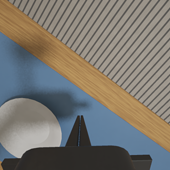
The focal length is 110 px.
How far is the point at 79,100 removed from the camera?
236mm

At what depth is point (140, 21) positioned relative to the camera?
0.90 meters

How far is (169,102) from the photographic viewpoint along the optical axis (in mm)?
1002

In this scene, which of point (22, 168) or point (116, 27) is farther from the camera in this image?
point (116, 27)

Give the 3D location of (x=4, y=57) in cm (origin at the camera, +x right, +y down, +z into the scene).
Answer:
(-16.7, -5.6, 23.8)

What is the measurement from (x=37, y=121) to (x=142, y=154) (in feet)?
0.73

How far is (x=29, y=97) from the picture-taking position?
250 millimetres

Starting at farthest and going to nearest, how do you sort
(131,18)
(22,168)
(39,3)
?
(39,3), (131,18), (22,168)

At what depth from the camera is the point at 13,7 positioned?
0.711 ft

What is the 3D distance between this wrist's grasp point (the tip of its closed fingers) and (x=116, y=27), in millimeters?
967

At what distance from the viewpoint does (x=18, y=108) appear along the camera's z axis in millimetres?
248

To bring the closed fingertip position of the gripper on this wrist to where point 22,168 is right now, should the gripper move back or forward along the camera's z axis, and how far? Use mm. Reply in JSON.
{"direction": "back", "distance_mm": 93}

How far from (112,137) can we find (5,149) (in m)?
0.27

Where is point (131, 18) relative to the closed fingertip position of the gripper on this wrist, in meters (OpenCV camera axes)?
(0.385, -0.587, 0.737)

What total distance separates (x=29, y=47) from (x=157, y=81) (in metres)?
1.06

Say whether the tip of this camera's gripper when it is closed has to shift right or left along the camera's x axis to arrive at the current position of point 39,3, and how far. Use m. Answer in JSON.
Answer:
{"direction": "left", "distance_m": 0.379}

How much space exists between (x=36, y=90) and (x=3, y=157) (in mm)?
213

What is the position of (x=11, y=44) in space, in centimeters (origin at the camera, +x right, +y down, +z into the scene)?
(-14.7, -8.1, 23.0)

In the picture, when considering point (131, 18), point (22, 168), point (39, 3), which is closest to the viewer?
point (22, 168)

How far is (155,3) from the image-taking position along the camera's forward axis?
86.2 centimetres

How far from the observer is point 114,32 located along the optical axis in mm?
943

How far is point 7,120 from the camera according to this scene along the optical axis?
0.26 m

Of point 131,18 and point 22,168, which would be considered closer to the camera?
point 22,168

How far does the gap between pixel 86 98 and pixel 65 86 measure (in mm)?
49

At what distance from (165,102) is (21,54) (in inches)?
46.34

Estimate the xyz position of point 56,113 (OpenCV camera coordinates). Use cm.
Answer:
(-6.3, 6.4, 25.0)
